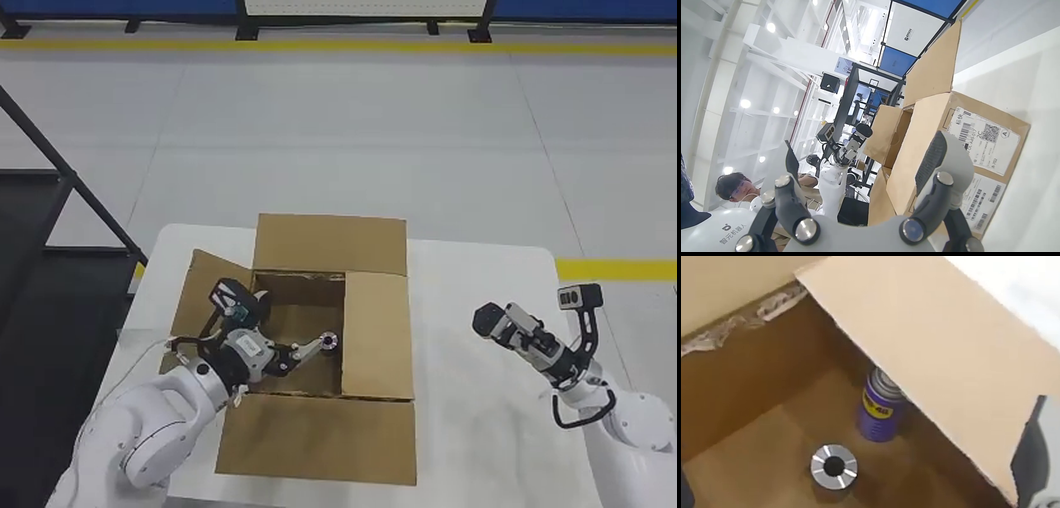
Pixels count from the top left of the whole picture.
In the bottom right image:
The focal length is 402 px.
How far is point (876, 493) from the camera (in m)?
0.375
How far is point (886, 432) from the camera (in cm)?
37.9
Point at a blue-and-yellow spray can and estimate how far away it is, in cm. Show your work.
Position in the image: (882, 407)
Opposite edges: (861, 400), (902, 413)
Size in pixels = √((902 - 861)² + (413 - 400)²) = 43 px
Physical size ≈ 3.7 cm
Distance from the camera = focal length × physical size / size in pixels = 402 × 3.7 / 43 = 34.6 cm
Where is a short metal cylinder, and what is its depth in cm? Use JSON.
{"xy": [834, 468], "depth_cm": 34.3}
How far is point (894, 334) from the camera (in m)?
0.267
